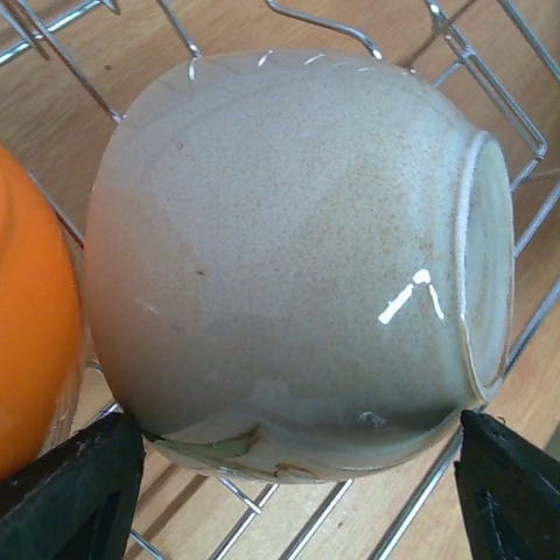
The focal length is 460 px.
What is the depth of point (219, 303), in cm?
8.2
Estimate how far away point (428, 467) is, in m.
0.215
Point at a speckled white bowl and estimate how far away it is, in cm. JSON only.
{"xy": [300, 273], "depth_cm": 8.1}
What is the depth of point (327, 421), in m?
0.085
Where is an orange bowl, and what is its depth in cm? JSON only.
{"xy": [4, 323], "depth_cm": 7.1}
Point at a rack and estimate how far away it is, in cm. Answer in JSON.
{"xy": [37, 34], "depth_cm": 18.1}
